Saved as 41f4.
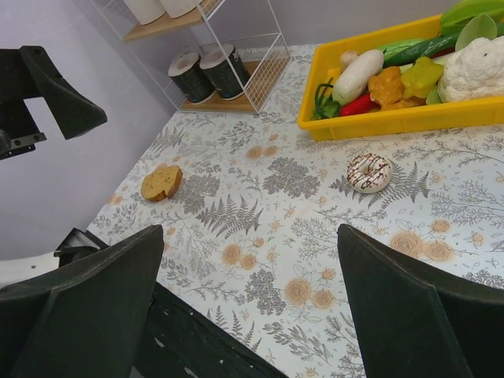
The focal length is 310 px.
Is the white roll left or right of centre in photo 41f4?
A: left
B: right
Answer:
A
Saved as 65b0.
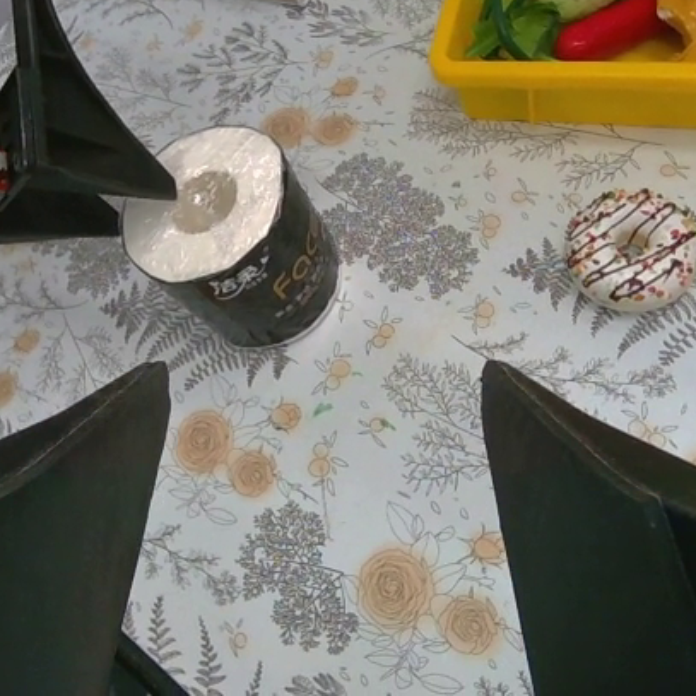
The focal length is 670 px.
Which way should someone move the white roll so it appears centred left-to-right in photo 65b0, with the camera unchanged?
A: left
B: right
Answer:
B
